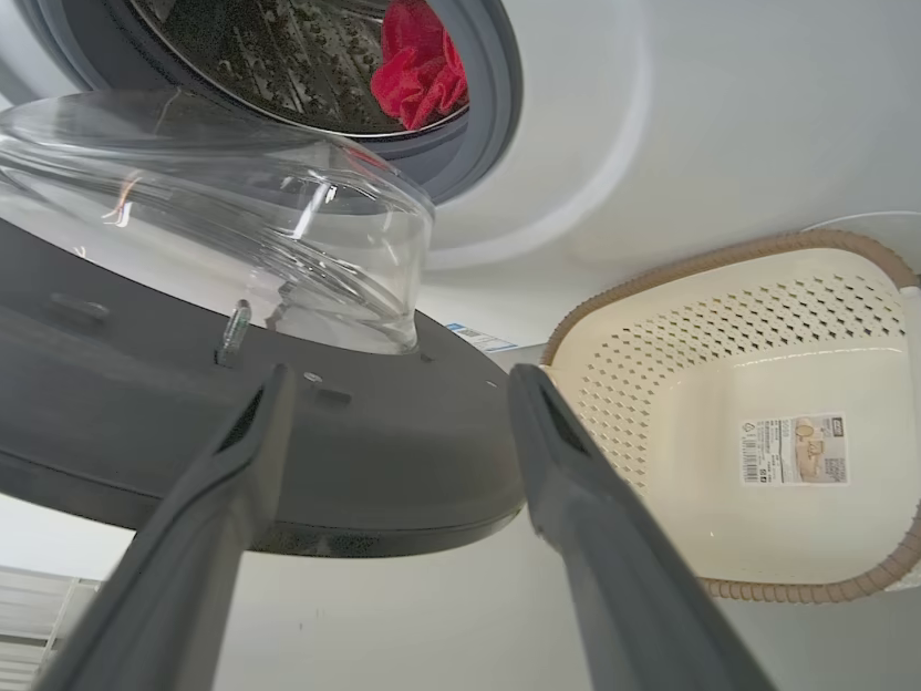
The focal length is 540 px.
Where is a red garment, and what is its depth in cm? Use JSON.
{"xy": [416, 83], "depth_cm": 44.8}
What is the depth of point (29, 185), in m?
0.234
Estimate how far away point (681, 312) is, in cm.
48.0
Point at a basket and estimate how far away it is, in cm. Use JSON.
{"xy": [756, 377], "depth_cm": 49.3}
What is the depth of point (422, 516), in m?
0.192
